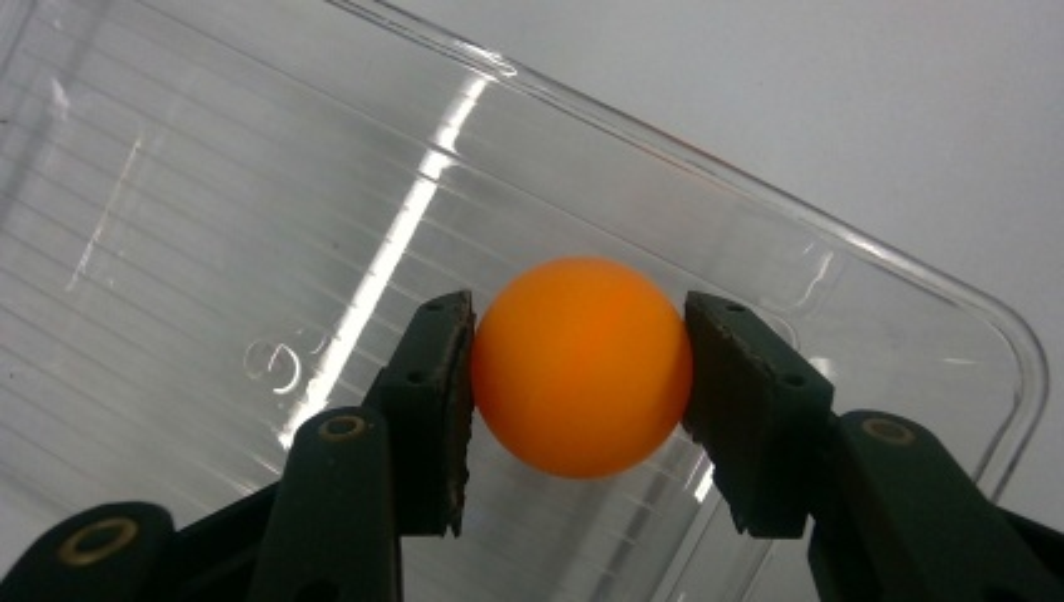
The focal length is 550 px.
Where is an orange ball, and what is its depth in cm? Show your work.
Position in the image: (580, 349)
Endpoints: (505, 290), (659, 444)
Size in pixels = √((659 - 505)² + (444 - 290)²) = 218 px
True size ≈ 3.3 cm
Distance = focal length · true size / size in pixels = 550 · 3.3 / 218 = 8.3 cm
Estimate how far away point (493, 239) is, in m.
0.156
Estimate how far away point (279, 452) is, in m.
0.162
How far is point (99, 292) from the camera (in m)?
0.169
